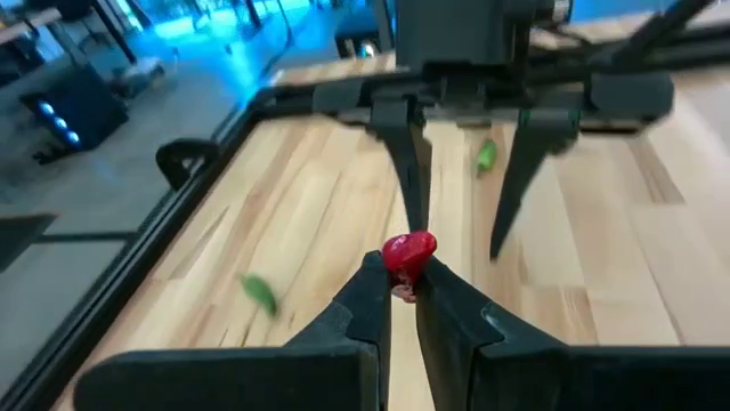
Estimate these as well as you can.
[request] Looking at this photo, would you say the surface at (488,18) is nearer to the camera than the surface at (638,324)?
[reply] Yes.
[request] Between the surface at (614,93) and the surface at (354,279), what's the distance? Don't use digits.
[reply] Fifteen centimetres.
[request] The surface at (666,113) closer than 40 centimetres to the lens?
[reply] Yes.
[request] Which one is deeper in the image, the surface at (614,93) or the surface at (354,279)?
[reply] The surface at (614,93).
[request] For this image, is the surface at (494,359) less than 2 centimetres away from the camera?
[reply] No.
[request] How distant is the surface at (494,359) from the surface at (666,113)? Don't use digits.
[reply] Sixteen centimetres.
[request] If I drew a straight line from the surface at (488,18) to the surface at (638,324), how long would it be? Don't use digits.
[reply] Twenty-two centimetres.
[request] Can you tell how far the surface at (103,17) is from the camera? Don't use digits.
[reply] Three hundred forty-four centimetres.
